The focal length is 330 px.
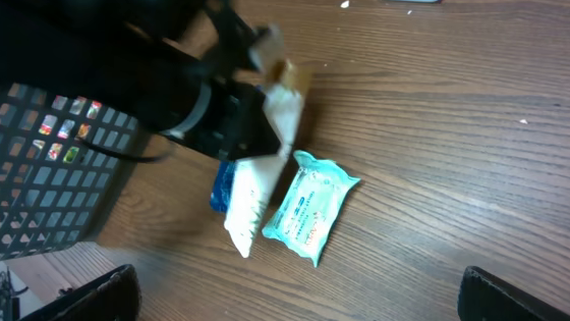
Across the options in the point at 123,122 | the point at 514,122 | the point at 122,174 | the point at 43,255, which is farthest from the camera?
the point at 43,255

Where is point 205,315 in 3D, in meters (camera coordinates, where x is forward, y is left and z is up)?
(0.464, 0.112, -0.217)

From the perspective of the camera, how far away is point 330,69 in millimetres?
444

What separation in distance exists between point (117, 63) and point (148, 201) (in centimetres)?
39.8

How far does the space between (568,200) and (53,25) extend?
16.33 inches

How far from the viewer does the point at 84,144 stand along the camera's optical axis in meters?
0.518

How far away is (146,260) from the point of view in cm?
53.6

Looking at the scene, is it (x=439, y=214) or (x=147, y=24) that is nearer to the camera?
(x=147, y=24)

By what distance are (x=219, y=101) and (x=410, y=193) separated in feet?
0.758

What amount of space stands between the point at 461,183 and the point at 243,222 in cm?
24.2

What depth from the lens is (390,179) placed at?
0.378 m

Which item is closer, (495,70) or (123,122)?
(495,70)

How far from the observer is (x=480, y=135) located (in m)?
0.342

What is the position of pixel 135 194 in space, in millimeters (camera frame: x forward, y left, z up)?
(578, 257, -58)

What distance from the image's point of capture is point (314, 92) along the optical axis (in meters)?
0.449

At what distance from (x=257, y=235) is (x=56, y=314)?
38.7 cm

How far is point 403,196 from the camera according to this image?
36.8 centimetres

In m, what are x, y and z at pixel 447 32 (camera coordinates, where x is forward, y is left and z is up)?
(0.380, -0.191, 0.151)

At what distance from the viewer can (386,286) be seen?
0.358 metres

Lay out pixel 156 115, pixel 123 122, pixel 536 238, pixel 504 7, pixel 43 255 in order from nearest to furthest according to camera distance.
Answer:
1. pixel 156 115
2. pixel 536 238
3. pixel 504 7
4. pixel 123 122
5. pixel 43 255

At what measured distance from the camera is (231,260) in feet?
1.508

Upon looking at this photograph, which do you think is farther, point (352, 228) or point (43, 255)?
point (43, 255)

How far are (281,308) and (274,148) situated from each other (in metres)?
0.204
